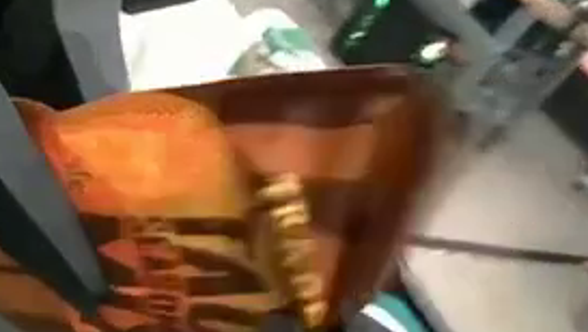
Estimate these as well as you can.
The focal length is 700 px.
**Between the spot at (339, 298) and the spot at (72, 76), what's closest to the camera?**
The spot at (339, 298)

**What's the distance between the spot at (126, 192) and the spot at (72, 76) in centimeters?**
4.4 centimeters

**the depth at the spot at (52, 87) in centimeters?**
15.6 centimeters

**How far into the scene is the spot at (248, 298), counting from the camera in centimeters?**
11.0 centimeters

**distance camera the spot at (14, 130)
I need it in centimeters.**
12.4 centimeters

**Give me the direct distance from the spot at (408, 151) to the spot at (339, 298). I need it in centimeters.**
2.4 centimeters

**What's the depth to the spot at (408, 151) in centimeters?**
9.9 centimeters

